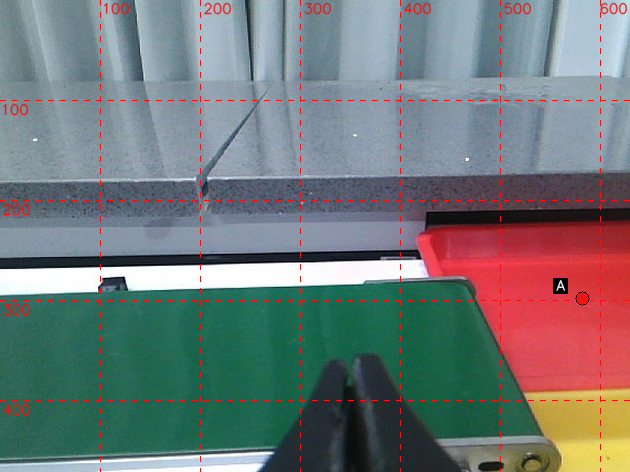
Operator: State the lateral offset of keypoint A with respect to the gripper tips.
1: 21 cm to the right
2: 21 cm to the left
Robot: 1
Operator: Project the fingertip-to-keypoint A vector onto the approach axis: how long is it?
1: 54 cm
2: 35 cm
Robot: 2
